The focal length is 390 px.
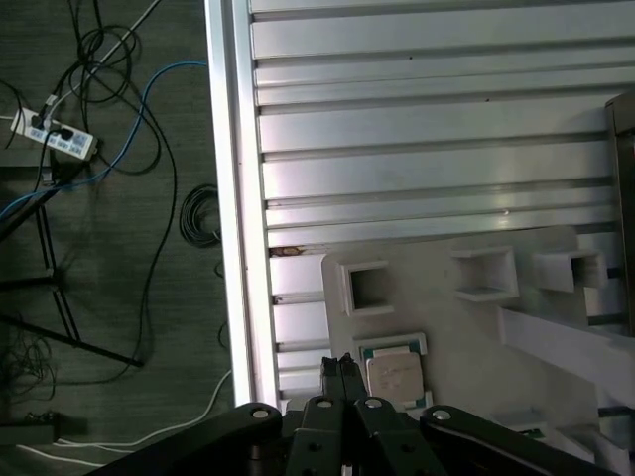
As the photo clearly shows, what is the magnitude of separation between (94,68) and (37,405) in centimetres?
101.1

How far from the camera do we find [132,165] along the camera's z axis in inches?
45.50

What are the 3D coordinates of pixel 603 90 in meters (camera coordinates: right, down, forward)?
(0.247, -0.133, 0.333)

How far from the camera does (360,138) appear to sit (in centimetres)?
33.0

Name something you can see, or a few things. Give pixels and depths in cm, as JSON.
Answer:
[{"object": "grey fixture tray", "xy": [466, 328], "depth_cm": 32.4}, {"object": "power strip", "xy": [55, 138], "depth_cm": 111.1}, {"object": "cpu", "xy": [396, 376], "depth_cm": 30.8}]

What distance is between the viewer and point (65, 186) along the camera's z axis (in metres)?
1.148

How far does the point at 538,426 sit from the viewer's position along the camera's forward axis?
30.4 cm

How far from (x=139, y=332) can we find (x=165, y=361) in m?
0.114

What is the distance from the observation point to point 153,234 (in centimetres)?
115.7

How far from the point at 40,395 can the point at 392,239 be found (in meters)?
1.279

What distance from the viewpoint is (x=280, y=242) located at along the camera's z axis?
32.9cm

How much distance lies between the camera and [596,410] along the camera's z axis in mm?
326

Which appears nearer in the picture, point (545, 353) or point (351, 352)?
point (545, 353)

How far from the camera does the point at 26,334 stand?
1.147 metres

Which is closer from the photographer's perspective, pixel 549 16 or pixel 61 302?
pixel 549 16

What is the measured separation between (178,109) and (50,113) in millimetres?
365

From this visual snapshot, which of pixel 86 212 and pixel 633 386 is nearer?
pixel 633 386

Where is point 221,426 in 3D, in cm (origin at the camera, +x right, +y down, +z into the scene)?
(-2.4, 4.6, 9.9)
